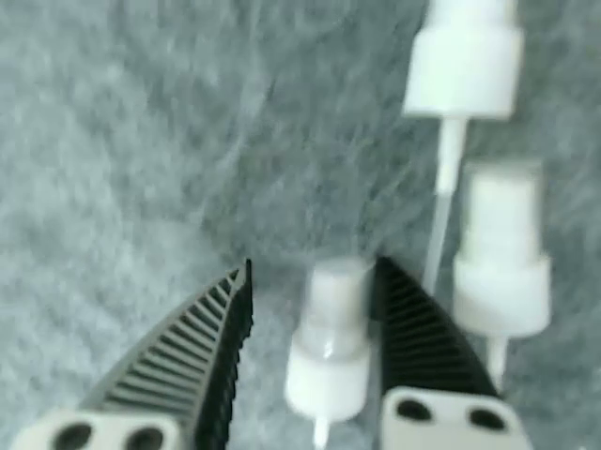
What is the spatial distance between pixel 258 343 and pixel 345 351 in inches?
1.09

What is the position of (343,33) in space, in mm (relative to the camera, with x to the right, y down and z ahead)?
(10, -45, 98)

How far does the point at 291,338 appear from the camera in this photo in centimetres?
12.4

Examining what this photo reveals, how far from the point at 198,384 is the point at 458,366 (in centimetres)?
5.5

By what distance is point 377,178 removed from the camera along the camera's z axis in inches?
4.29

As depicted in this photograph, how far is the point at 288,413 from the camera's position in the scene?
13.4cm

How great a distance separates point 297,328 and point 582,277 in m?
0.079

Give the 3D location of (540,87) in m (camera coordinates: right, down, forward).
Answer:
(0.056, -0.033, 0.099)

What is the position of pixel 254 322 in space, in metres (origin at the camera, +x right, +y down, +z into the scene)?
(-0.013, 0.027, 0.123)

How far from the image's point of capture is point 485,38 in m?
0.088

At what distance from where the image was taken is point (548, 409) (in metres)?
0.129

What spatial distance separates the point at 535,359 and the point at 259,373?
81 mm

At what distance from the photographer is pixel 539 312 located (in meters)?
0.102

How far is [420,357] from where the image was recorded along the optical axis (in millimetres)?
94

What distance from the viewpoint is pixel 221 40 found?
0.099m

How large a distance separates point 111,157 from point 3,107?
2.7cm

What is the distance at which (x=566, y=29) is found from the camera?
9.5 centimetres
